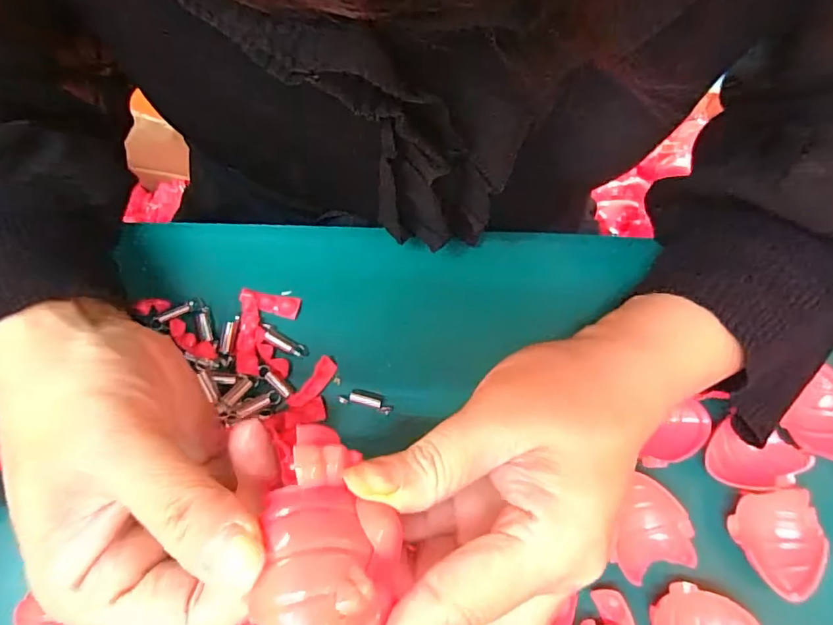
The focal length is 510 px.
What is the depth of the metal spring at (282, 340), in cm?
26.3
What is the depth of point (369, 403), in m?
0.255
